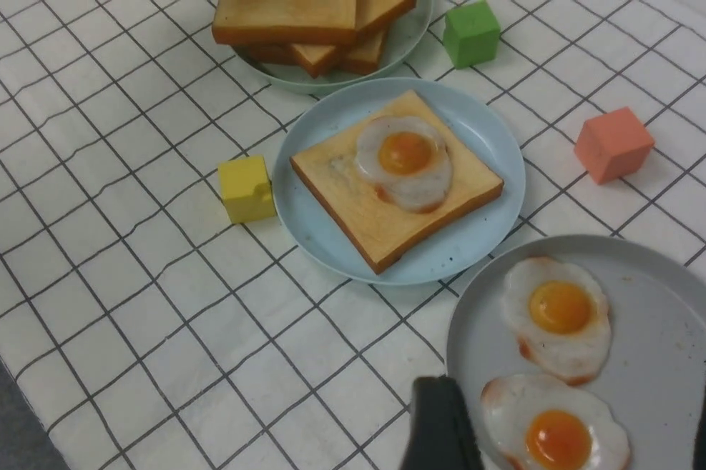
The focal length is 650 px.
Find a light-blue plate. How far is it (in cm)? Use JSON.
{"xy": [471, 243], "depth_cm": 47.0}
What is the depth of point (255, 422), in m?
0.426
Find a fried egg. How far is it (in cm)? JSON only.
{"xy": [403, 161], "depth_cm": 47.9}
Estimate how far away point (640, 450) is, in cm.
39.6
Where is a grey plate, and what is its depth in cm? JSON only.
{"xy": [672, 321], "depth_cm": 43.0}
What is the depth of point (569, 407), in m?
0.405
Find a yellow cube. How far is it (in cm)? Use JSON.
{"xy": [245, 189], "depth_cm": 47.2}
